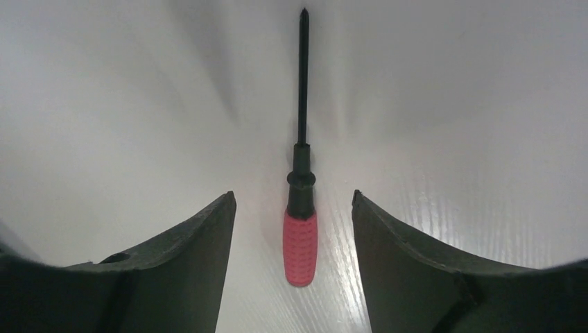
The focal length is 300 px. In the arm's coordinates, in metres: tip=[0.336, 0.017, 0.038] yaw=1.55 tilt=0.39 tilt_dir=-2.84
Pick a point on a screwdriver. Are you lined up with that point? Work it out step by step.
Screwdriver: at (301, 239)
Spot straight below the gripper: (297, 183)
Gap right in the picture ~ 0.004 m
Gap up in the picture ~ -0.036 m
Picture right, in the arm's axes = (cos(yaw), sin(yaw)) = (cos(1.55), sin(1.55)) = (0.021, 1.000)
Picture up, in the arm's axes = (-sin(yaw), cos(yaw)) = (-1.000, 0.021)
Move = gap right * picture right + gap up * picture up = 0.004 * (0.021, 1.000) + (-0.036) * (-1.000, 0.021) = (0.036, 0.003) m
New position = tip + move = (0.336, 0.017) + (0.036, 0.003) = (0.372, 0.020) m
Distance to move = sqrt(0.036**2 + 0.003**2) = 0.036 m
Lined up (within 0.02 m)? 0.036 >= 0.02, so no
